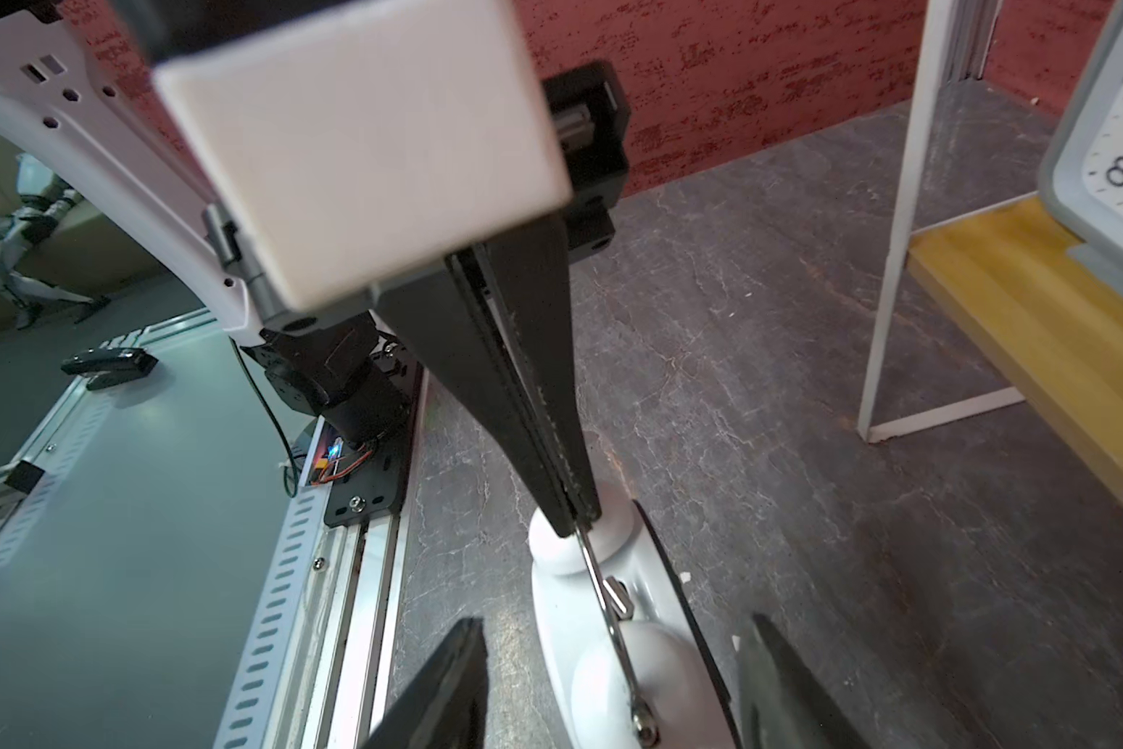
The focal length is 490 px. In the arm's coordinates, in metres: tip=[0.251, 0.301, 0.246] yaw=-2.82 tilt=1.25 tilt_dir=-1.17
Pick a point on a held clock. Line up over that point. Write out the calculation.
Held clock: at (588, 644)
Where the gripper would land: (644, 698)
Offset right in the image: about -0.017 m
Offset up in the image: about 0.015 m
Image right, in the arm's axes = (cos(yaw), sin(yaw)) = (cos(-2.82), sin(-2.82)) = (-0.949, -0.316)
Image up, in the arm's axes = (-sin(yaw), cos(yaw)) = (0.316, -0.949)
Move = offset right * image right + offset up * image up = -0.017 * (-0.949, -0.316) + 0.015 * (0.316, -0.949) = (0.021, -0.009) m
Target = tip + move = (0.251, 0.301) + (0.021, -0.009) = (0.272, 0.292) m
Distance to move = sqrt(0.021^2 + (-0.009)^2) = 0.023 m
Already lined up (within 0.02 m)? 0.023 >= 0.02, so no
